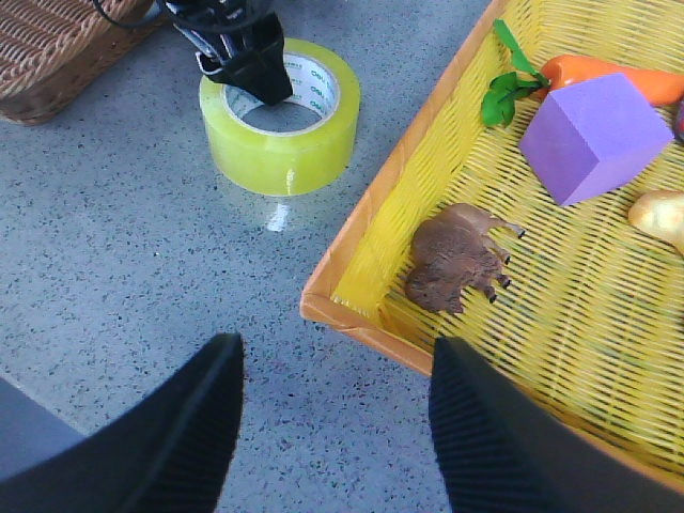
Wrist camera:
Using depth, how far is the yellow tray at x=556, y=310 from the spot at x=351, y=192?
About 15.7 cm.
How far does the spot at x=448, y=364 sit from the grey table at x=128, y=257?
Somewhere around 28.6 cm.
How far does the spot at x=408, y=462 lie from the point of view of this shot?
It's about 29.0 cm away.
